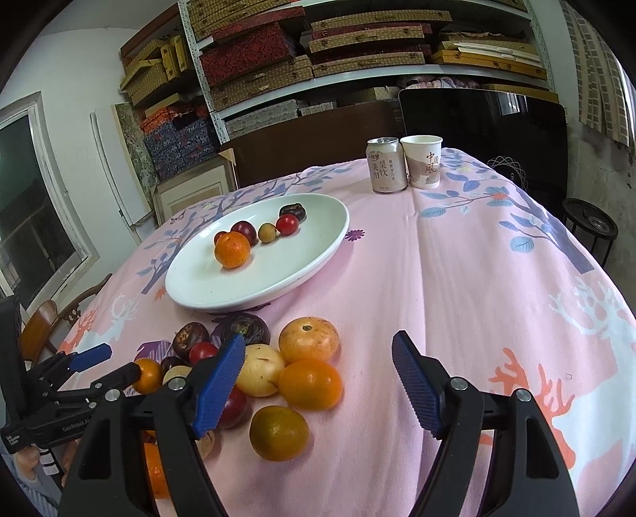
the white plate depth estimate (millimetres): 295
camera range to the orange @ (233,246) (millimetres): 283
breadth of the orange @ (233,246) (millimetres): 46
